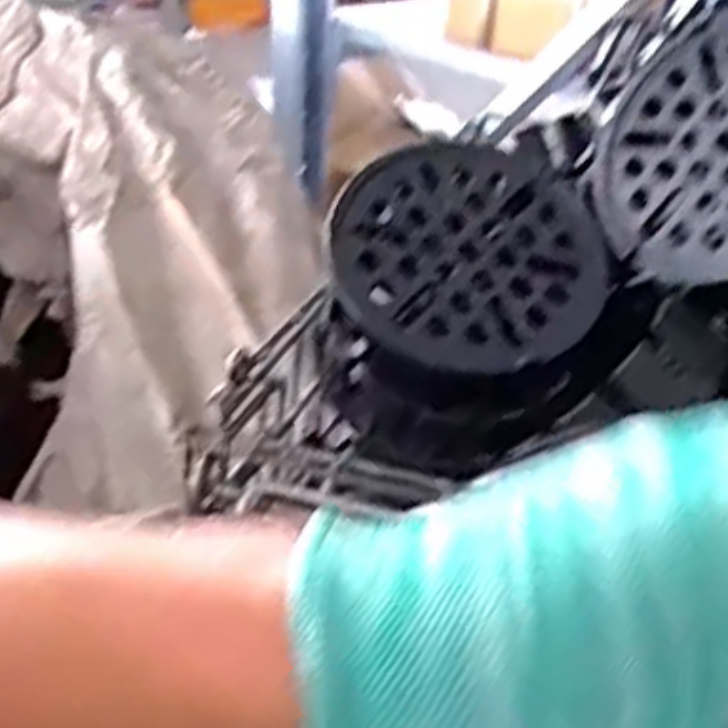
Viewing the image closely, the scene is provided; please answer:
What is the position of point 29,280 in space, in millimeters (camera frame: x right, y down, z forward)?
(-370, -92, 1268)

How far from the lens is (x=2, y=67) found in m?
1.18

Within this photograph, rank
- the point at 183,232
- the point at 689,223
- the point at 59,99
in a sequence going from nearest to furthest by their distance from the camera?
the point at 689,223, the point at 183,232, the point at 59,99

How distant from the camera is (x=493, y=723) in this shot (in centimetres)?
21.3

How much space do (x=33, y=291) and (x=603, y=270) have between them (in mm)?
870

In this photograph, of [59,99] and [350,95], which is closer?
[59,99]

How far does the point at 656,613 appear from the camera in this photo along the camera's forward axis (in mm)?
202

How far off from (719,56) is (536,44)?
2.446ft

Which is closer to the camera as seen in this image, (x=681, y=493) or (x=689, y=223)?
(x=681, y=493)

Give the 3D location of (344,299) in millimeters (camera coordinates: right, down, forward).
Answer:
(-9, -30, 528)

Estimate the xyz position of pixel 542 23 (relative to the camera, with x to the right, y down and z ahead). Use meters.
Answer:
(0.195, -0.370, 1.236)

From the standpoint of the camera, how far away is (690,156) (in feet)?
1.73

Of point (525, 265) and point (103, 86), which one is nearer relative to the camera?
point (525, 265)

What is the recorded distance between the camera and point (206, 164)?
1.06 meters

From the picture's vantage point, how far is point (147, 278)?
3.285 feet

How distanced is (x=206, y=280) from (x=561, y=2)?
0.52 metres

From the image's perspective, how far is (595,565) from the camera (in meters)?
0.21

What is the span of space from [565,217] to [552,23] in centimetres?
73.8

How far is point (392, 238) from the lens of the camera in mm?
541

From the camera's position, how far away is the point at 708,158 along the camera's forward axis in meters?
0.52

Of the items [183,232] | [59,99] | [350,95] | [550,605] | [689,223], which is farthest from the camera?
[350,95]

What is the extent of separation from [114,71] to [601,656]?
0.96 metres

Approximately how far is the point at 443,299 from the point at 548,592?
1.062 feet
